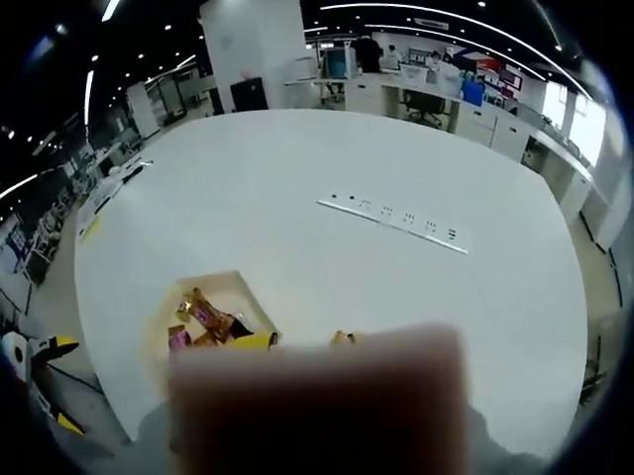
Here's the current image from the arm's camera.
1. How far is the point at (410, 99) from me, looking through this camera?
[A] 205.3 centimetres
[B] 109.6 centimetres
A
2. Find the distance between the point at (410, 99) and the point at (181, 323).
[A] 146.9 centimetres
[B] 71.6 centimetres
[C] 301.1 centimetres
C
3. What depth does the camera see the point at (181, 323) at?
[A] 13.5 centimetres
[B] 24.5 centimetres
B
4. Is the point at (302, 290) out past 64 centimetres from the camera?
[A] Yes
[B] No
B
